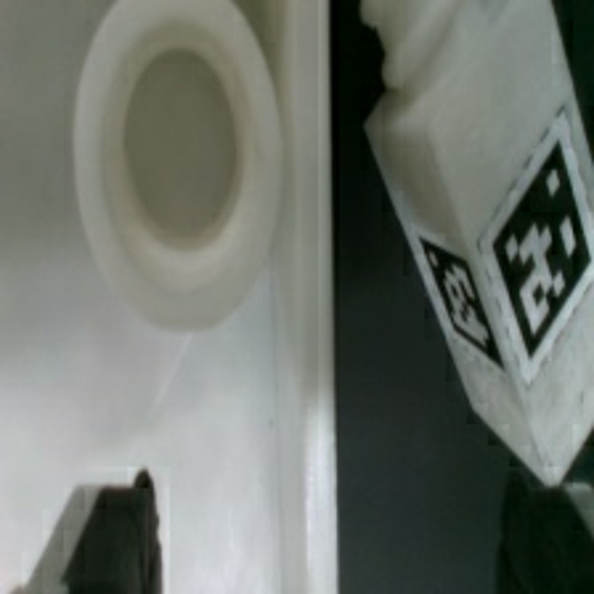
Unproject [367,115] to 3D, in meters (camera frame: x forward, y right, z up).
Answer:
(0.108, 0.017, 0.026)

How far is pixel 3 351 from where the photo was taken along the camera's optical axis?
9.1 cm

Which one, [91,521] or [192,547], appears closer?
[91,521]

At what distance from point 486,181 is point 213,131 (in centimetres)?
5.9

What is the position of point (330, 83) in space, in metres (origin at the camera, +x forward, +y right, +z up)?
(0.104, 0.007, 0.029)

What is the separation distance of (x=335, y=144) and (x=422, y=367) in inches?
1.79

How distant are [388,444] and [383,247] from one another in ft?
0.108

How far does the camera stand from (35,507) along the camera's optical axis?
0.097m

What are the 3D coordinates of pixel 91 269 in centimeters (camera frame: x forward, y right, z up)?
(9.3, -4.7, 0.3)

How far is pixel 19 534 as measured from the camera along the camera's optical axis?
0.097m

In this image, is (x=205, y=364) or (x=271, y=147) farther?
(x=205, y=364)

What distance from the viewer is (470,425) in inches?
5.11

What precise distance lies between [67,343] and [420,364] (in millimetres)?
91

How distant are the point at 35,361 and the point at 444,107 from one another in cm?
9.2

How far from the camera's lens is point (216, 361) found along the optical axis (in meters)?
0.104

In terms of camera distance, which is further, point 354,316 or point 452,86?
point 354,316

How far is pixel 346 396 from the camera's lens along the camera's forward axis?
116 millimetres

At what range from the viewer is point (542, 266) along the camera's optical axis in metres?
0.093

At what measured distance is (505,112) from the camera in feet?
0.279

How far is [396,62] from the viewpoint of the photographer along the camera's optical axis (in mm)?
91
